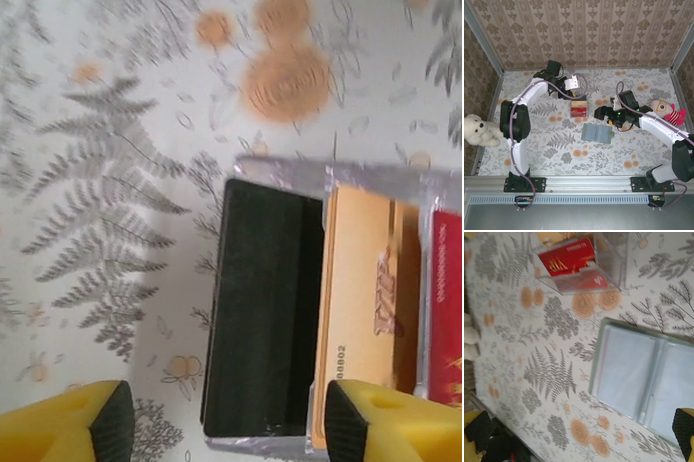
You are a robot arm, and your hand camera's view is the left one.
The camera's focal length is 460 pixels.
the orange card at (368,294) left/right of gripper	right
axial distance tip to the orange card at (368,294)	7cm
